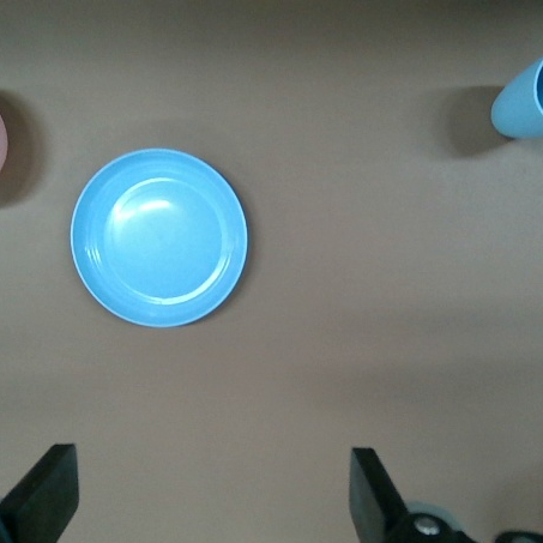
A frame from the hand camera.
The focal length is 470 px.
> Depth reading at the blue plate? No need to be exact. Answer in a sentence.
It's about 540 mm away.
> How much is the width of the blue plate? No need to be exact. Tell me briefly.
Around 198 mm, I'd say.
